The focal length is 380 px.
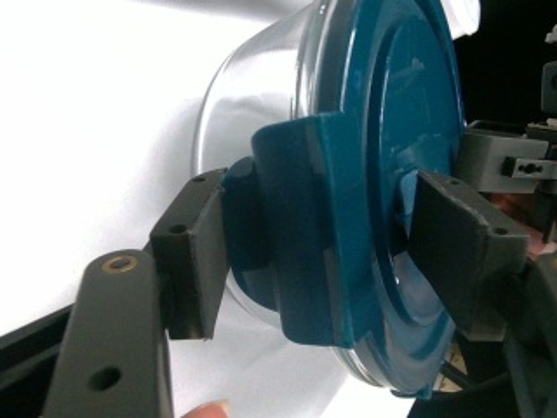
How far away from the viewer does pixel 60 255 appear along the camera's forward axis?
115mm

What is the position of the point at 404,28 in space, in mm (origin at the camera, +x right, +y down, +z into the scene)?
(37, -53, 110)

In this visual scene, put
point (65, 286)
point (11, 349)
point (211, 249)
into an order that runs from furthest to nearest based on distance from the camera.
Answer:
1. point (65, 286)
2. point (211, 249)
3. point (11, 349)

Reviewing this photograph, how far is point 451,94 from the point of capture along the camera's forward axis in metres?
0.161

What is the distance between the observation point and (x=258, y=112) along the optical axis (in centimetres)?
12.2

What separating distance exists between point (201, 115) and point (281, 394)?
0.405 feet

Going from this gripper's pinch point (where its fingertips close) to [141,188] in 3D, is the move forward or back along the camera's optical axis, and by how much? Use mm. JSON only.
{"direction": "forward", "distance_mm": 31}

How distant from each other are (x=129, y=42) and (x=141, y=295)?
0.120 m

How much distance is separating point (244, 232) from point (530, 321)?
6.8 cm

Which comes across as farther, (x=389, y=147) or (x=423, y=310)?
(x=423, y=310)

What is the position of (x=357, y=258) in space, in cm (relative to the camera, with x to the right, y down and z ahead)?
(1.9, 1.2, 9.1)

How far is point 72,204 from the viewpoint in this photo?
0.120m

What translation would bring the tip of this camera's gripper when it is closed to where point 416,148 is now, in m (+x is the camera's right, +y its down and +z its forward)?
(0.035, -0.015, 0.013)

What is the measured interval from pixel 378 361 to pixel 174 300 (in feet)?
0.187

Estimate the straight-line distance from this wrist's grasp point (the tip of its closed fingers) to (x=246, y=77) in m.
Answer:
0.054

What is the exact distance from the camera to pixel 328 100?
92 mm

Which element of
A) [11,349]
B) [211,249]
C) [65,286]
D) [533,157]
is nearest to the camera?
[11,349]

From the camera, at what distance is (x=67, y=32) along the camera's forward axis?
13.2 centimetres

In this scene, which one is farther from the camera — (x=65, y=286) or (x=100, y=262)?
(x=65, y=286)

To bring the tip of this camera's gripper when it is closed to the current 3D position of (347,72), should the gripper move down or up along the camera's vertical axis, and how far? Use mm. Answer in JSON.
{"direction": "up", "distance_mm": 28}

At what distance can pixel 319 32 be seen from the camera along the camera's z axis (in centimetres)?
9.8

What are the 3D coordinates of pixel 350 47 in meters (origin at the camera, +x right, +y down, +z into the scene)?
(0.018, -0.039, 0.091)

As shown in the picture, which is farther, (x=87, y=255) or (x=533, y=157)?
(x=533, y=157)

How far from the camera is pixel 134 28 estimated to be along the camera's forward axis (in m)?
0.152

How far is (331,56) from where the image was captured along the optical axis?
0.093 metres

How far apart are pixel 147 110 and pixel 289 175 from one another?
0.282 ft

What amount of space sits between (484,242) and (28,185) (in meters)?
0.121
